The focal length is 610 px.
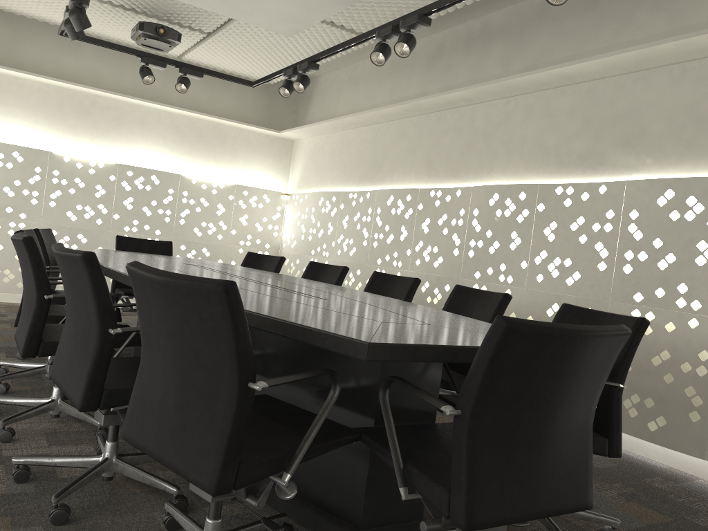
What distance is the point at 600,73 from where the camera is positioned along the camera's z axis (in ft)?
11.3

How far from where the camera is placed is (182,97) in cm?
625

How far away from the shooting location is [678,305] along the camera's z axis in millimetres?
3038

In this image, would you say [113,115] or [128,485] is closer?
[128,485]

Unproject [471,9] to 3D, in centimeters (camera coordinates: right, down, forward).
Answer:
(84, -183, 437)

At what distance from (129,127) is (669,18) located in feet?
15.6

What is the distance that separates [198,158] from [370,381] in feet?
16.9

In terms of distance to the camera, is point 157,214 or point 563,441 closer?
point 563,441

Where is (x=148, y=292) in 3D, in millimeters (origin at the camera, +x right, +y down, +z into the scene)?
(-472, 61, 1407)

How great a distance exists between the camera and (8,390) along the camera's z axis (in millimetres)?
2834

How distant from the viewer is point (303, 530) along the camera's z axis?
183 cm

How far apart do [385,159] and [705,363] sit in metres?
3.17

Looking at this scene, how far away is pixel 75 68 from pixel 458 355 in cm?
552

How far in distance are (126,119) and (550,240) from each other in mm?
4283

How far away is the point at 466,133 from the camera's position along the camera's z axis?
449 cm

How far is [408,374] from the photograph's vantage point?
1751 mm

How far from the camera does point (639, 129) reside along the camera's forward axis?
3313mm

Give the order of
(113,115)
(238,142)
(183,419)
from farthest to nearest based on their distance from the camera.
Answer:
(238,142) → (113,115) → (183,419)

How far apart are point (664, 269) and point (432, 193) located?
2.02 metres

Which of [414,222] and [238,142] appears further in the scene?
[238,142]

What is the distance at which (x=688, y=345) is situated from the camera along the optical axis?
2916 mm

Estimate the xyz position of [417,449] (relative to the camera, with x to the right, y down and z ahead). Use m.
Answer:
(0.16, 0.45, 1.50)

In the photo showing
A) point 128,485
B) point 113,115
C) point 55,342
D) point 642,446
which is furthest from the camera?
point 113,115
